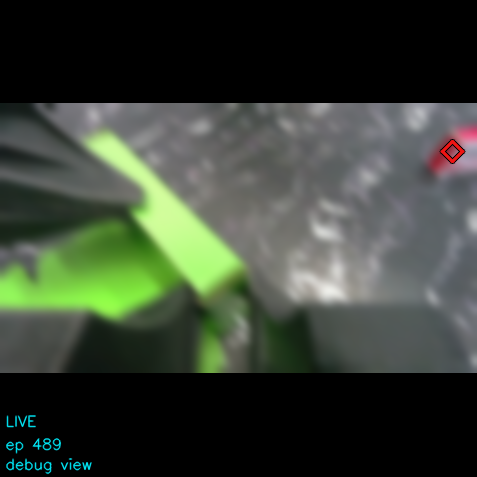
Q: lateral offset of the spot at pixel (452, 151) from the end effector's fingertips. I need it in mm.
Measured left/right from the fingertips, the spot at pixel (452, 151) sits 198 mm right.
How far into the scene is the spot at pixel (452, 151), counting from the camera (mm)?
Along the camera's viewing axis, the spot at pixel (452, 151) is 214 mm out.
